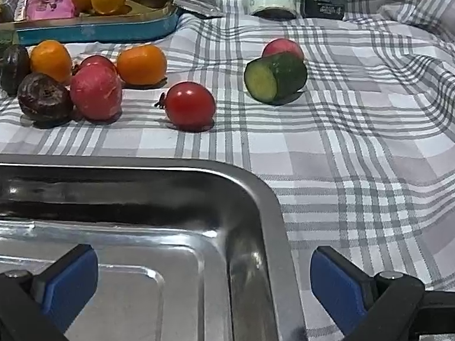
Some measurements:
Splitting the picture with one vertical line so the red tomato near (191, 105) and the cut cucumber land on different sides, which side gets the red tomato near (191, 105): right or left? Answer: left
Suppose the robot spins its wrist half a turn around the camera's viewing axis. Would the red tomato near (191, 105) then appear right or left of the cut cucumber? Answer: right
